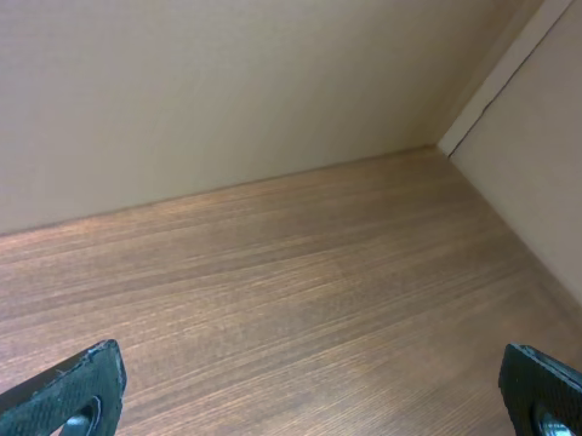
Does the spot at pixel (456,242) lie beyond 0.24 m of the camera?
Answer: yes
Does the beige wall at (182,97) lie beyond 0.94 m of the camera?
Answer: no
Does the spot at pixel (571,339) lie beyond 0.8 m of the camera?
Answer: no
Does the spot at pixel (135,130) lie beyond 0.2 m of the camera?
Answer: yes
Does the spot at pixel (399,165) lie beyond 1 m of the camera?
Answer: no
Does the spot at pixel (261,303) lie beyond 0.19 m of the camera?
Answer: yes
